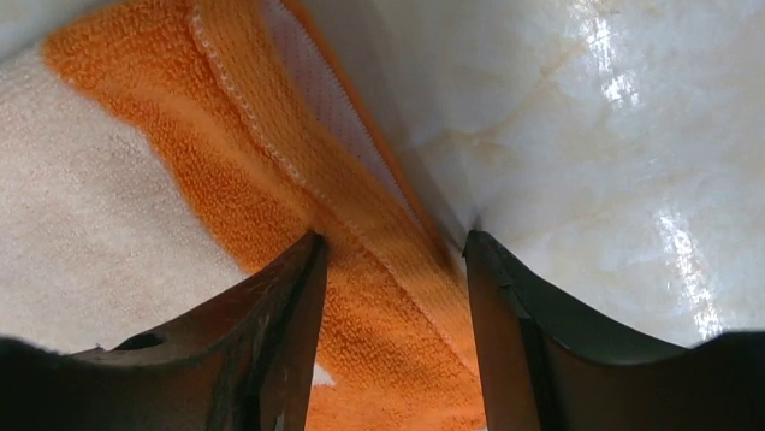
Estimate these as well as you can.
- Looking down the gripper's axis, how far ahead of the tips is the towel at x=126, y=167? Tell me briefly.
- 0.3 in more.
- need to line the fingers up with the towel at x=126, y=167, which way, left or right? Answer in a sentence.
- That's left.
